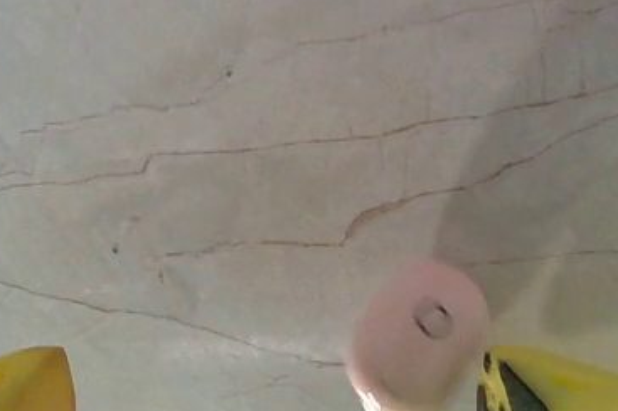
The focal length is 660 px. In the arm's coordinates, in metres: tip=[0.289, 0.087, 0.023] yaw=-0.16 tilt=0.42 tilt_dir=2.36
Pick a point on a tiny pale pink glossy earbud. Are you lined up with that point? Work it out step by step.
Tiny pale pink glossy earbud: at (418, 336)
Going straight down, the gripper lands at: (304, 331)
Gap right in the image ≈ 0.019 m
Gap up in the image ≈ 0.008 m
Image right, in the arm's axes = (cos(yaw), sin(yaw)) = (cos(-0.16), sin(-0.16)) = (0.987, -0.159)
Image up, in the arm's axes = (-sin(yaw), cos(yaw)) = (0.159, 0.987)
Move = gap right × image right + gap up × image up = 0.019 × (0.987, -0.159) + 0.008 × (0.159, 0.987) = (0.020, 0.005) m
New position = tip + move = (0.289, 0.087) + (0.020, 0.005) = (0.309, 0.092) m
Length of the move = √(0.020² + 0.005²) = 0.021 m
Lined up (within 0.02 m)? 0.021 ≥ 0.02, so no
